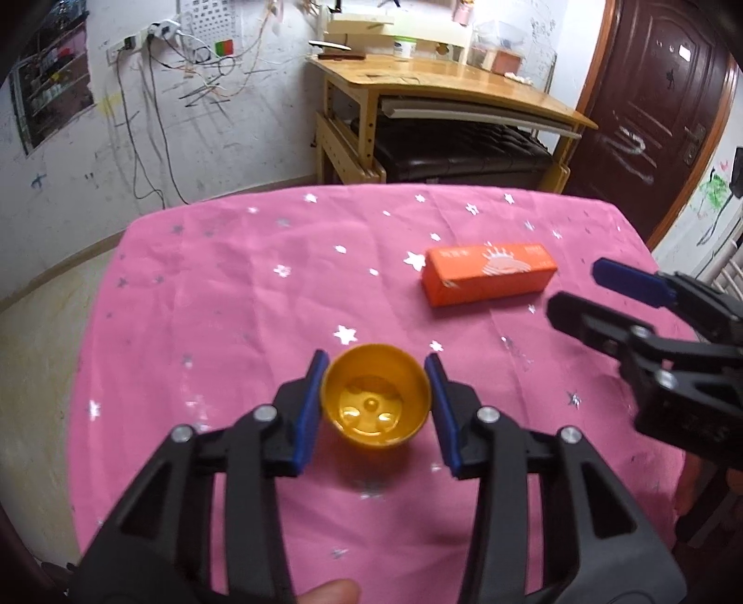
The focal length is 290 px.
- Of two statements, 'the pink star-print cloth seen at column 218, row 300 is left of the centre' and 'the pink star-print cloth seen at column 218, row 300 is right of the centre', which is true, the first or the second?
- The first
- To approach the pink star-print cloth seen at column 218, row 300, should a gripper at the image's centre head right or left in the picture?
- Left
